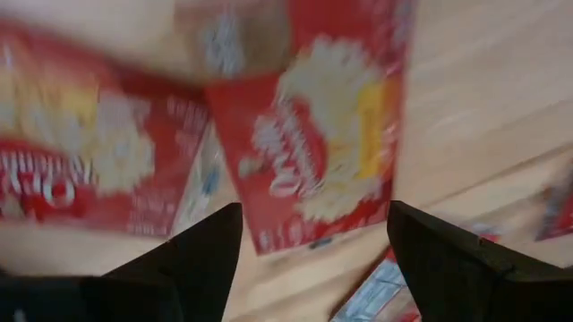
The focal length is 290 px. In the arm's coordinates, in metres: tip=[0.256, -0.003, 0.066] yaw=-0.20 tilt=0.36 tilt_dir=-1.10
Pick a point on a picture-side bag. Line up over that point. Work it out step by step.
Picture-side bag: at (323, 153)
Spot straight below the gripper: (284, 139)
Gap right in the image ≈ 0.023 m
Gap up in the image ≈ -0.012 m
Image right, in the arm's axes = (cos(yaw), sin(yaw)) = (cos(-0.20), sin(-0.20)) = (0.980, -0.199)
Image up, in the arm's axes = (-sin(yaw), cos(yaw)) = (0.199, 0.980)
Move = gap right × image right + gap up × image up = 0.023 × (0.980, -0.199) + (-0.012) × (0.199, 0.980) = (0.020, -0.016) m
Goal = tip + move = (0.256, -0.003) + (0.020, -0.016) = (0.276, -0.019) m
Distance to move = √(0.020² + (-0.016)²) = 0.026 m
Lined up already (within 0.02 m)? 0.026 ≥ 0.02, so no
